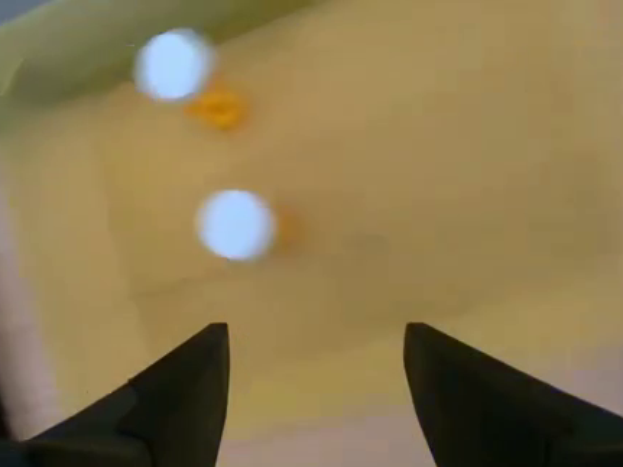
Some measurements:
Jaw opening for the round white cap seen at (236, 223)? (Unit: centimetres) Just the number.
3.1

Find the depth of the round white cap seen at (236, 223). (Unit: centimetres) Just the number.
17.5

